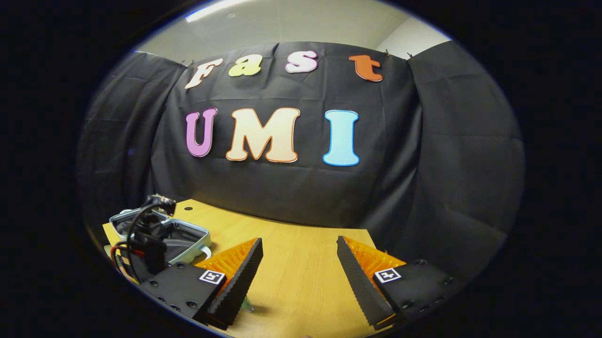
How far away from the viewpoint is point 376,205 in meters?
0.746

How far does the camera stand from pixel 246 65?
28.35 inches

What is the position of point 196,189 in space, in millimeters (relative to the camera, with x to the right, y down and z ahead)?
(-668, 118, 799)

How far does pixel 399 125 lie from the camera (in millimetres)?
653

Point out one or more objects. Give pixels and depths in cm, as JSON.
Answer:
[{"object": "suitcase", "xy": [188, 234], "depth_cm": 41.8}, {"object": "black cloth wall", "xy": [301, 197], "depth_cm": 74.6}]

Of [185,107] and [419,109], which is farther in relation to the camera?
[185,107]

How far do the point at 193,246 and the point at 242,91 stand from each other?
910 millimetres

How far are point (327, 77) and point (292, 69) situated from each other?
0.222 meters

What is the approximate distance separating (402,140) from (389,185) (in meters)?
0.287

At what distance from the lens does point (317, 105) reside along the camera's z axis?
2.355 feet

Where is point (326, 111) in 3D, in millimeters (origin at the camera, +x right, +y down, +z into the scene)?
(133, -364, 716)

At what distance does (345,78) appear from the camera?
683 millimetres

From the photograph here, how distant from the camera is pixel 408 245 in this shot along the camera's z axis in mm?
636

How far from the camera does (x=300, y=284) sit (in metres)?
0.337

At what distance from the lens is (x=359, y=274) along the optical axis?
0.075 meters

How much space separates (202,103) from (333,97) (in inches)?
32.55

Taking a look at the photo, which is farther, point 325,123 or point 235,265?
point 325,123

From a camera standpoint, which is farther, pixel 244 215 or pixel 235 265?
pixel 244 215
